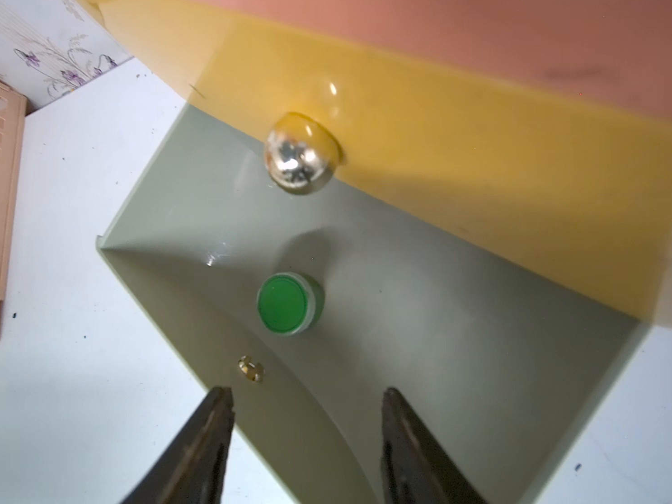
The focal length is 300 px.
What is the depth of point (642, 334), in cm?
9.0
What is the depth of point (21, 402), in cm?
31.6
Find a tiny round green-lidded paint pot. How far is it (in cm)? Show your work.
Location: (286, 303)
Edges: (278, 334), (298, 274)
Size in pixels = sqrt((298 - 278)^2 + (334 - 274)^2) = 63 px
Physical size: about 3.5 cm
Distance from the camera = focal length * physical size / size in pixels = 300 * 3.5 / 63 = 16.7 cm
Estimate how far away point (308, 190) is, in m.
0.094
